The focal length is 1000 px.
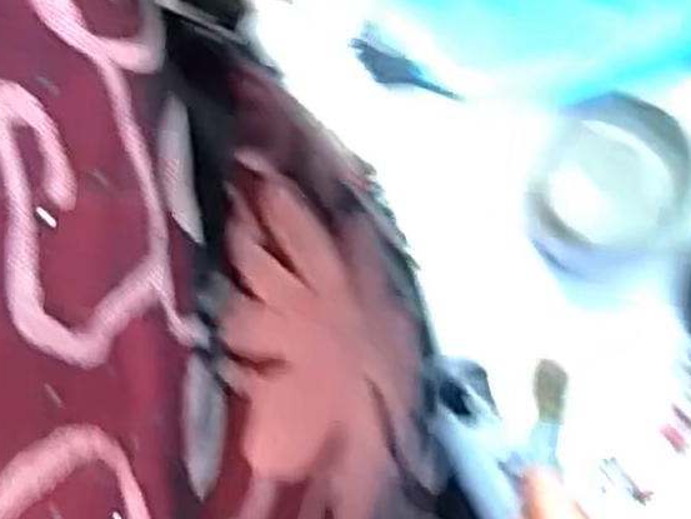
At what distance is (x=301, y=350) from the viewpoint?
1.158ft

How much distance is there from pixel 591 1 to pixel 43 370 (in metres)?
0.149

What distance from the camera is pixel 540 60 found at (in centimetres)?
20.7

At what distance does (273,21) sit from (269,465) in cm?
32.2

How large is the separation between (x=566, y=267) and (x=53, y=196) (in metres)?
0.344

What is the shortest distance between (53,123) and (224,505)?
0.143 meters

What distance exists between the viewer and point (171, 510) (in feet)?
0.920

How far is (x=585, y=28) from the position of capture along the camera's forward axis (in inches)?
7.84

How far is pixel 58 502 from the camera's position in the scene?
23.6cm

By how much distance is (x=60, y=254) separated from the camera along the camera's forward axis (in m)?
0.244

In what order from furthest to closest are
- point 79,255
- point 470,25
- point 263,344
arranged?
1. point 263,344
2. point 79,255
3. point 470,25

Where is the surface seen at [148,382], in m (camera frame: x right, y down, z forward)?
(-0.052, 0.033, 0.268)

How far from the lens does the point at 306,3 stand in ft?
1.903

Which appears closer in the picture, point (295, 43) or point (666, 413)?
point (666, 413)

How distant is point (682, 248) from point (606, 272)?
0.042 m

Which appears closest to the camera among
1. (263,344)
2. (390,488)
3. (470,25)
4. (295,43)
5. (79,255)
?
(470,25)

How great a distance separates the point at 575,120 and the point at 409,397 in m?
0.191

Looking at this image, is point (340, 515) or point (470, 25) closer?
point (470, 25)

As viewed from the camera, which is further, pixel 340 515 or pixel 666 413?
pixel 666 413

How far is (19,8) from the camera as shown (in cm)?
24.8

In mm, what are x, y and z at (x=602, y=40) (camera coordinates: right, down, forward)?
(52, -44, 199)

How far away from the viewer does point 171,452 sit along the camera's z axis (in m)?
0.282

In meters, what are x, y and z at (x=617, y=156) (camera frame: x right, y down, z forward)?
(0.140, -0.052, 0.506)
